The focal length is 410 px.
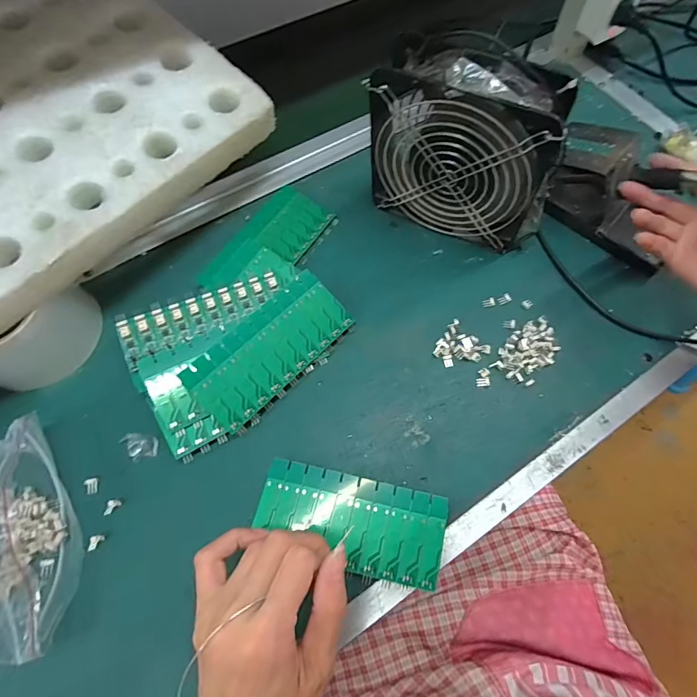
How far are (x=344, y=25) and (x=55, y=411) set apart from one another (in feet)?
2.18

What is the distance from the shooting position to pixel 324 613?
0.22m

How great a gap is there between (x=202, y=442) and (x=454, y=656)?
1.063 ft

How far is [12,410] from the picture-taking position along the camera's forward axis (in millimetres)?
375

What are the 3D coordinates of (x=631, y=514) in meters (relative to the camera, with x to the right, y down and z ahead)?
(0.710, 0.413, 0.952)

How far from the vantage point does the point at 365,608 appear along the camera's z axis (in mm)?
292

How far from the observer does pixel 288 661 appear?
207 millimetres

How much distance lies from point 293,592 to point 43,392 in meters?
0.30

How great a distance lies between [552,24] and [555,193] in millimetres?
254

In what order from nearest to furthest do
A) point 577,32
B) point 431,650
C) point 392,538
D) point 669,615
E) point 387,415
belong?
1. point 392,538
2. point 387,415
3. point 431,650
4. point 577,32
5. point 669,615

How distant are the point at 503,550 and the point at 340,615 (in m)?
0.28

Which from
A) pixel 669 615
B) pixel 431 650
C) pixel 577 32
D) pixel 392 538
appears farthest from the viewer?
pixel 669 615

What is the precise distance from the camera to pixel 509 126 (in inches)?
11.14

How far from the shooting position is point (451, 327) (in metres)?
0.36

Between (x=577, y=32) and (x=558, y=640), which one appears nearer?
(x=558, y=640)

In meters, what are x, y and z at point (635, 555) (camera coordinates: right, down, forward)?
(0.696, 0.498, 0.920)

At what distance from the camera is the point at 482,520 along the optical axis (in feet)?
0.99

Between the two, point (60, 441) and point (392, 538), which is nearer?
point (392, 538)

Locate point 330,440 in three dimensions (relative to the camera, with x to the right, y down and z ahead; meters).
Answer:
(-0.012, 0.074, 0.336)

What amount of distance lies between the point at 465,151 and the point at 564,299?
16.7cm

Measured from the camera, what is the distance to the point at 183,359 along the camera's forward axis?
0.34m

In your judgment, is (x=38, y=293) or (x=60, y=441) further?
(x=60, y=441)

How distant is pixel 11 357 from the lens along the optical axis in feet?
1.14
